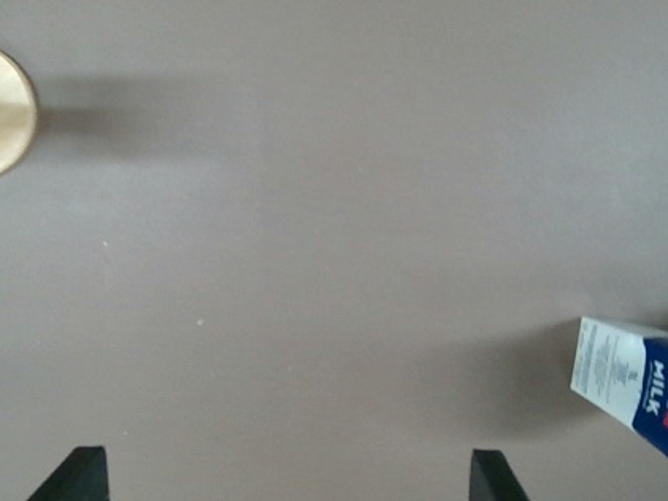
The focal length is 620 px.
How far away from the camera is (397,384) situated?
0.58 metres

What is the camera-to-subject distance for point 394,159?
574 mm

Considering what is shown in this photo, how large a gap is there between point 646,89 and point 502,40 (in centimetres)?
14.4

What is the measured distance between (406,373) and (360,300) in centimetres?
8.3

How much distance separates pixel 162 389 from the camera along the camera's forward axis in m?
0.58

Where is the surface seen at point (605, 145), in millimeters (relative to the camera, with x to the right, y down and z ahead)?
(255, -99, 578)

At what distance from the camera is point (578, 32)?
0.57m

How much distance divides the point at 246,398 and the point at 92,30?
0.37 metres

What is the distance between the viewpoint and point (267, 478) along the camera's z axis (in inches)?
23.11

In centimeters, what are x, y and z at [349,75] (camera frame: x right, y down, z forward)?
(1.5, -16.2, 56.8)

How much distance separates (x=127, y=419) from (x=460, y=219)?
368mm

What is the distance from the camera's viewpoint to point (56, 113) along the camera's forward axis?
0.56 metres

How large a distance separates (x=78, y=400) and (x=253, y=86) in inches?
13.33

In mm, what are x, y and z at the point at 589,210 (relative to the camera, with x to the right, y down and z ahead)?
(241, -38, 581)

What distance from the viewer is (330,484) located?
58.9 centimetres

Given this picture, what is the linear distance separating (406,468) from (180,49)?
0.45 meters

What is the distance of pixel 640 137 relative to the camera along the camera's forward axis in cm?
57.8

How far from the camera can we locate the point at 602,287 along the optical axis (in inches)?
23.06
